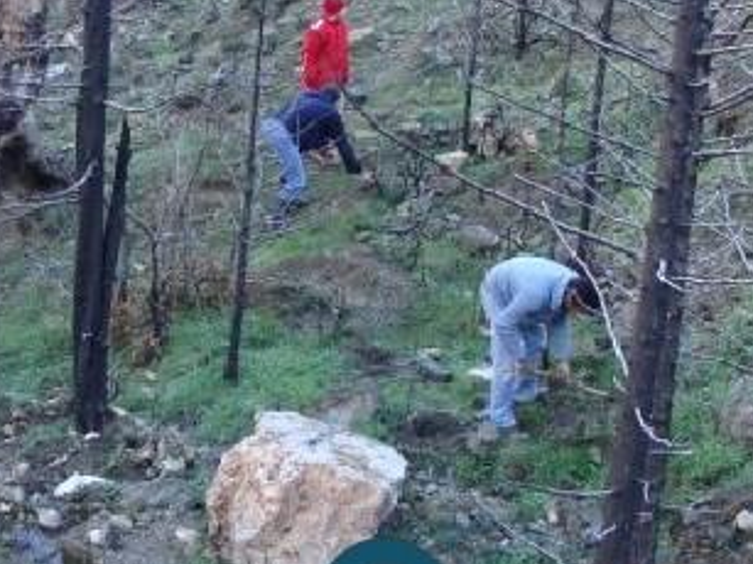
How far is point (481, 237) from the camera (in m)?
10.961
